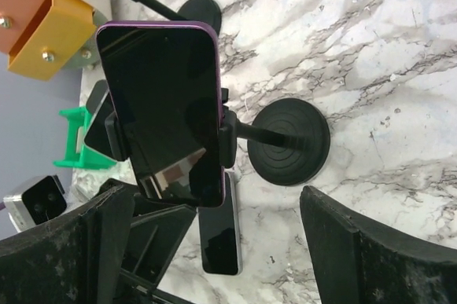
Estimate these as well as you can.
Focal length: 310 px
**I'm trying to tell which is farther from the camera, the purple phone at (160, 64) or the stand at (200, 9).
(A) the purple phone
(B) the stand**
(B) the stand

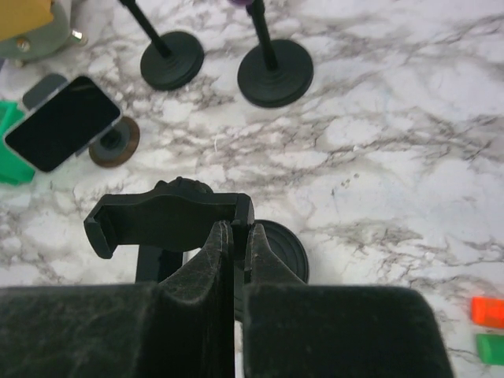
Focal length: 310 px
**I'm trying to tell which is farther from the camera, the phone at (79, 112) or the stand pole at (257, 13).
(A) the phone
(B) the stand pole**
(A) the phone

